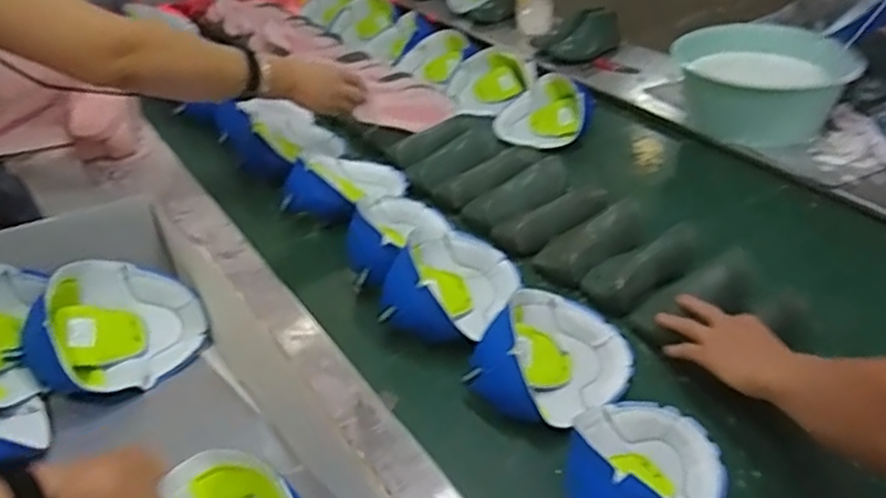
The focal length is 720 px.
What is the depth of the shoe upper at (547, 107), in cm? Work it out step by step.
Edges: (493, 119), (587, 118)
Actual size ≈ 17.0 cm
Size in the image = sqrt((587 - 493)^2 + (119 - 118)^2) = 94 px
Distance = focal length * actual size / size in the image = 720 * 17.0 / 94 = 130.2 cm
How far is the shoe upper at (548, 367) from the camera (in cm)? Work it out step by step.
Edges: (501, 312), (616, 400)
Actual size ≈ 16.0 cm
Size in the image = sqrt((616 - 501)^2 + (400 - 312)^2) = 145 px
Distance = focal length * actual size / size in the image = 720 * 16.0 / 145 = 79.4 cm
